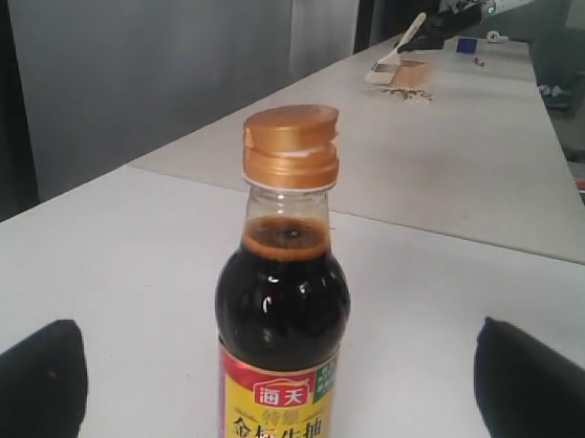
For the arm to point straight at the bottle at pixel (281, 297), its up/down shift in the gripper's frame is 1.5 in down.
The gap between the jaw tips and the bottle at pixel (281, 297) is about 4.0 in.
